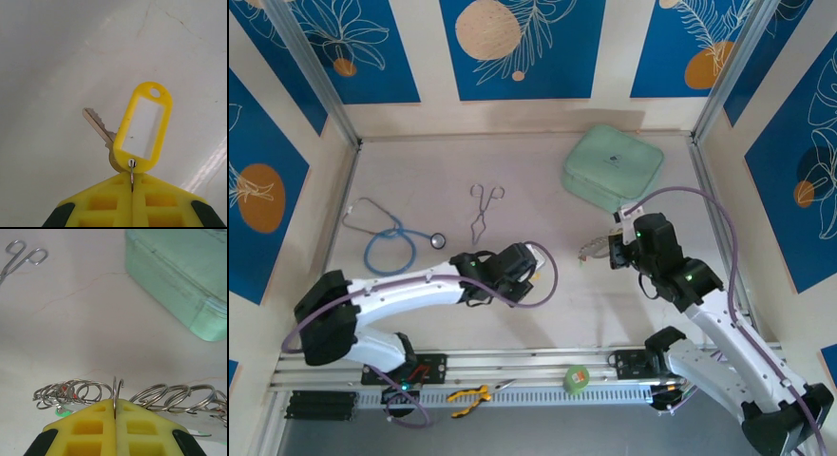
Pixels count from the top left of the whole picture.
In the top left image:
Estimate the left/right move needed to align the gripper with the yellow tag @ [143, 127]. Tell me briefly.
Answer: Probably 0.5 centimetres to the right.
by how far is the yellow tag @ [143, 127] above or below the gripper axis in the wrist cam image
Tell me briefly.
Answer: Estimate: 2.8 centimetres up.
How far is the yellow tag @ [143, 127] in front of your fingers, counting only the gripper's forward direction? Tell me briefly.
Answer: Still 0.7 centimetres.
